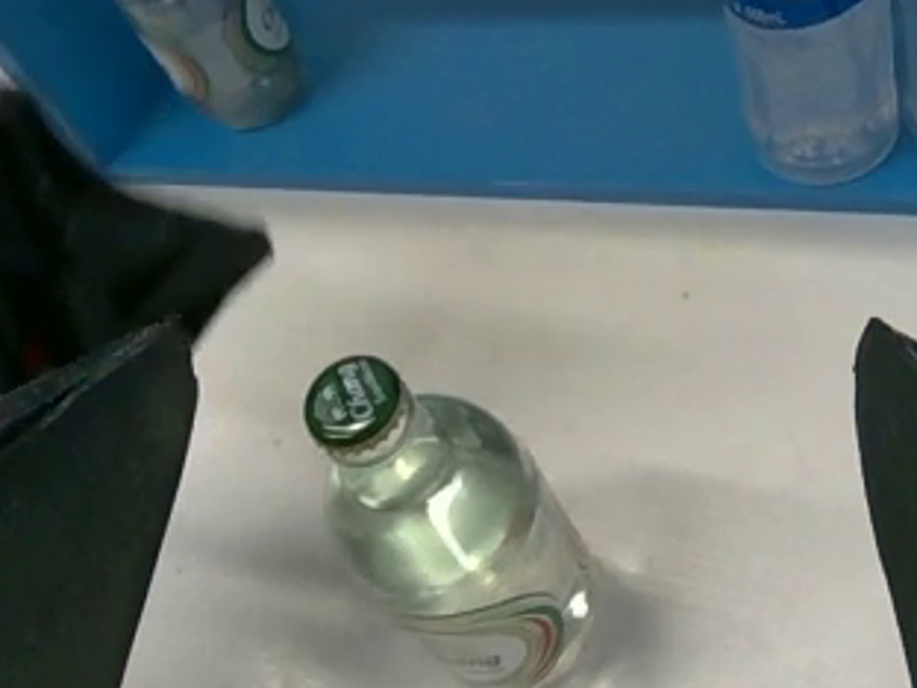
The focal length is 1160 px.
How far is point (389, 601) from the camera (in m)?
0.321
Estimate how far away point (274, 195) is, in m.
0.598
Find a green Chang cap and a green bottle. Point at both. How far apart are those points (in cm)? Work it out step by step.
Green Chang cap: pixel (354, 398), depth ≈ 29.7 cm
Green bottle: pixel (448, 521), depth ≈ 31.8 cm
Offset across the image ≈ 4.3 cm
Depth offset = 31.8 − 29.7 = 2.1 cm
Total distance = √(offset across the image² + depth offset²) = √(4.3² + 2.1²) = 4.8 cm
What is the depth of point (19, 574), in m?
0.104
